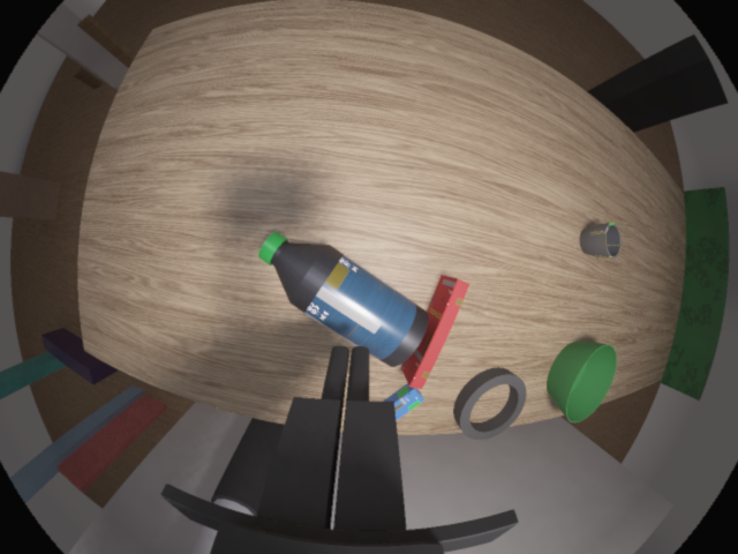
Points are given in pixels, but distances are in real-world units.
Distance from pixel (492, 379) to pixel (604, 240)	24.2 centimeters
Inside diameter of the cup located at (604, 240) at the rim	4.4 centimeters
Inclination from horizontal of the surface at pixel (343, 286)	20°
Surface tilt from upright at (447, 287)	1°
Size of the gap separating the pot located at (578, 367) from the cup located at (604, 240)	12.2 centimeters
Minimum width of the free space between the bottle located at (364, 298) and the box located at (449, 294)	1.3 centimeters
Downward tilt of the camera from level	83°
